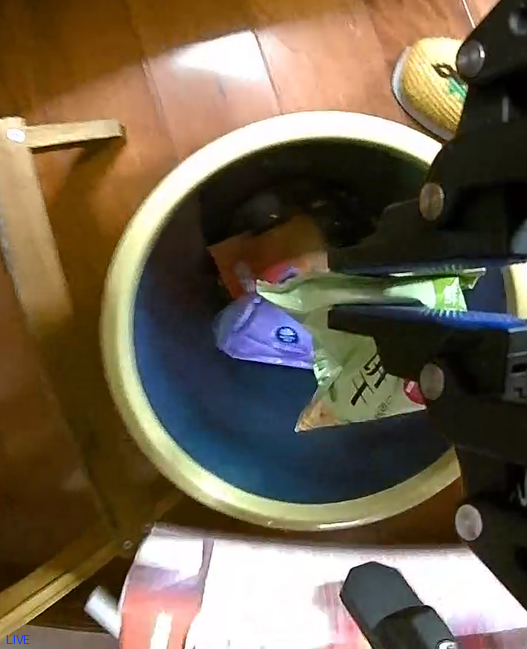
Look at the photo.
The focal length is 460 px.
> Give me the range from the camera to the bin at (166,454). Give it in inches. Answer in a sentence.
From the lens, the bin at (166,454) is about 10.4 inches away.
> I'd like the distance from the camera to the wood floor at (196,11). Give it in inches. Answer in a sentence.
From the viewpoint of this photo, the wood floor at (196,11) is 15.4 inches away.
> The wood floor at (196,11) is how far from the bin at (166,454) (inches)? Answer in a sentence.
The 3D distance between the bin at (166,454) and the wood floor at (196,11) comes to 16.4 inches.
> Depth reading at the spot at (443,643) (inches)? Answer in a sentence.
The distance between the lens and the spot at (443,643) is 3.1 inches.
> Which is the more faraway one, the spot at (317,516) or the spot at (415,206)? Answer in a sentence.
Comparing the spot at (415,206) and the spot at (317,516), the more distant object is the spot at (317,516).
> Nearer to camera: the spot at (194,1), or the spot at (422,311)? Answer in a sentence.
When the spot at (194,1) and the spot at (422,311) are compared by distance to the camera, the closer is the spot at (422,311).
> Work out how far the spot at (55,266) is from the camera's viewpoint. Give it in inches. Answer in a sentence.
The camera's distance to the spot at (55,266) comes out to 13.7 inches.
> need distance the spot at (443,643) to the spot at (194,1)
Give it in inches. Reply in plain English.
Straight-line distance, the spot at (443,643) to the spot at (194,1): 20.4 inches.
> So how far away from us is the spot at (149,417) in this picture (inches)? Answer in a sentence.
Relative to the camera, the spot at (149,417) sits at a depth of 10.3 inches.
